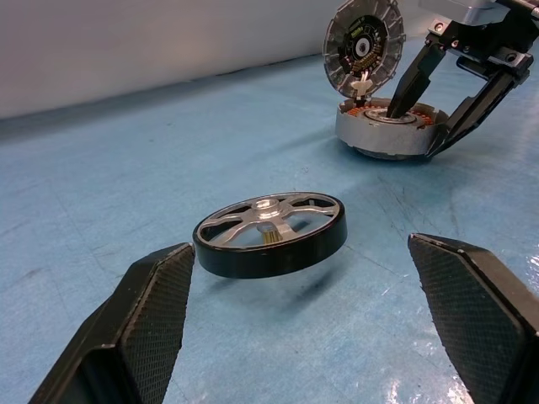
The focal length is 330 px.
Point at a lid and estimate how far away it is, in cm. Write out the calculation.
Pixel: (365, 37)
Opposite edges: (323, 49), (402, 49)
Span in the image = 402 - 323 = 79 px
True span ≈ 7.0 cm
Depth = focal length * true span / span in the image = 330 * 7.0 / 79 = 29.2 cm
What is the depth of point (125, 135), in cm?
37.6
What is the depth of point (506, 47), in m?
0.229
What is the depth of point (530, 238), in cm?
19.3
